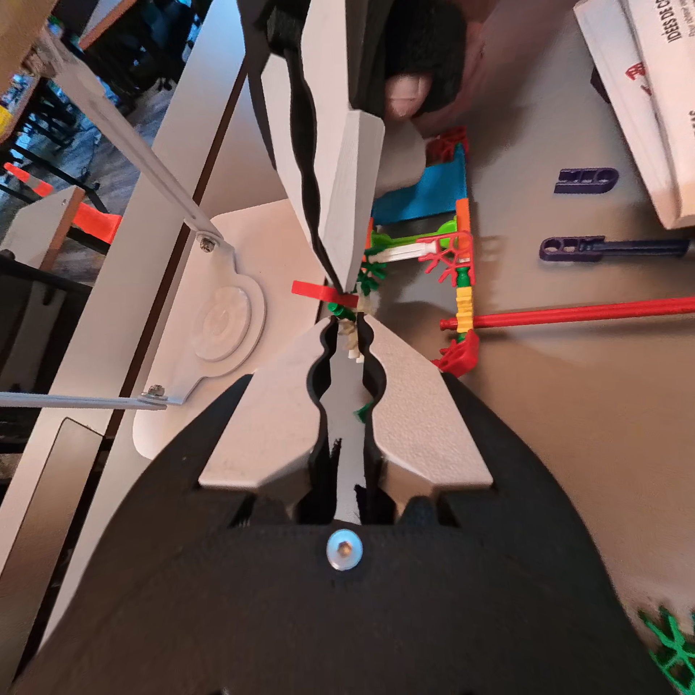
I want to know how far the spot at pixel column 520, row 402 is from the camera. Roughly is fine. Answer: ~5in
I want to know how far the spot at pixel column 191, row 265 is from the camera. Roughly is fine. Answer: ~11in
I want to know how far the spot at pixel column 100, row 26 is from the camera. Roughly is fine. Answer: ~60in
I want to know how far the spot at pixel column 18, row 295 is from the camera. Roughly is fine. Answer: ~36in
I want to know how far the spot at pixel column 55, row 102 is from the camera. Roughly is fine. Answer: ~157in
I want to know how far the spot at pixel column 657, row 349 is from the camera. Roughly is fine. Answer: ~5in
